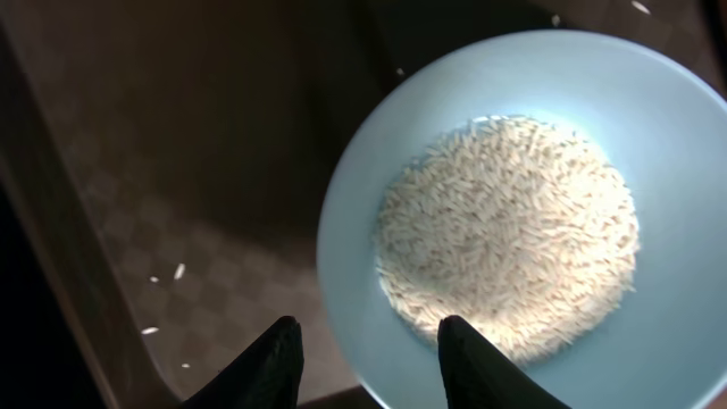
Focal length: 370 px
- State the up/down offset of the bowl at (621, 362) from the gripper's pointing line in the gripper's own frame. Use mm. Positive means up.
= -31
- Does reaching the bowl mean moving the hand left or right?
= right
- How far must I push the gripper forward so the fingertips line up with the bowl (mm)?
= 18
